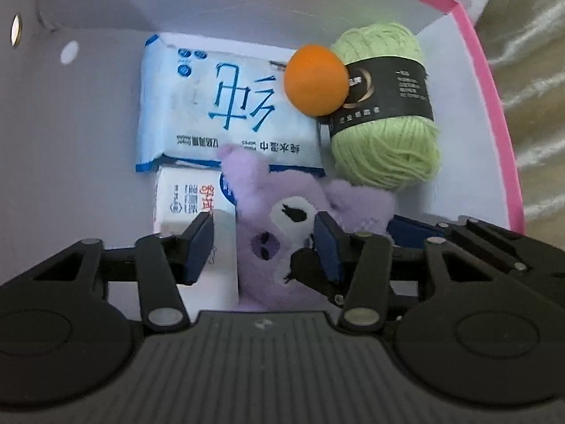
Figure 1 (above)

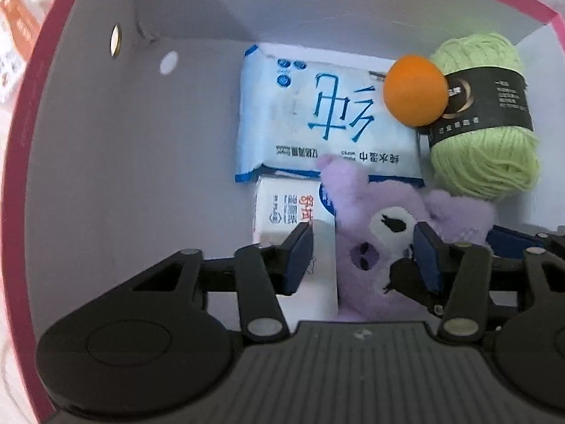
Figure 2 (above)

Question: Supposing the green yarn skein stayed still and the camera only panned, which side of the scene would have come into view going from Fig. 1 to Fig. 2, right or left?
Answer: Left

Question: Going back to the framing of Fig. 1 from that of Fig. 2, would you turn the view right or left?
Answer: Right

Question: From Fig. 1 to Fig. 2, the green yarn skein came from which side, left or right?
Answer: Left

